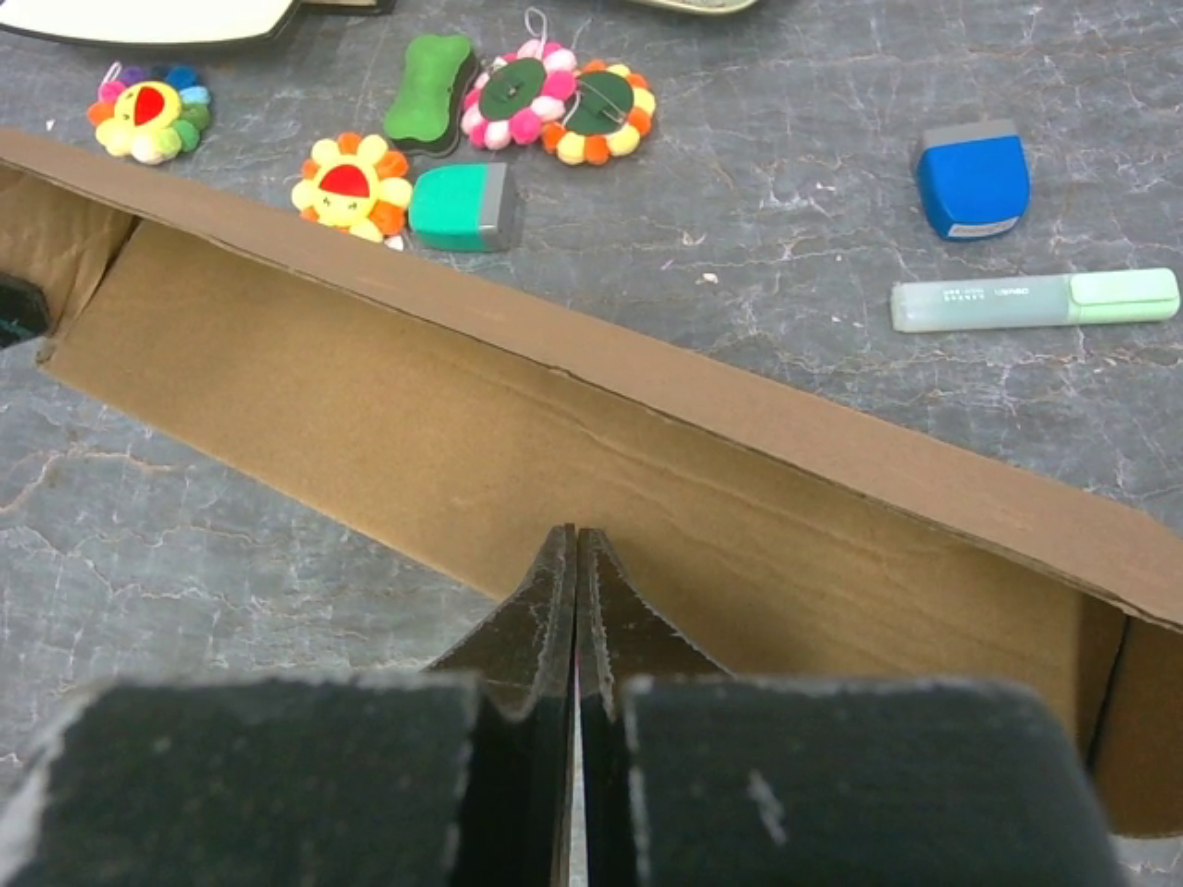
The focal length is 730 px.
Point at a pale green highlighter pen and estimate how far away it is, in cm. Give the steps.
Location: (1102, 296)
Endpoints: (1034, 277), (1036, 325)
Size in pixels = sqrt((1036 - 1034)**2 + (325 - 277)**2) = 48 px
True size ~ 2.1 cm
Distance from the camera = focal length * true size / size in pixels = 730 * 2.1 / 48 = 31.9 cm
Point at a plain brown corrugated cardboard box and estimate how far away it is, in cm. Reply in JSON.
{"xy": [453, 414], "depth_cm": 16.5}
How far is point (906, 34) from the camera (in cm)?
38.5
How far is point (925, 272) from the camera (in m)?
0.34
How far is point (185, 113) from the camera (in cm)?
44.1
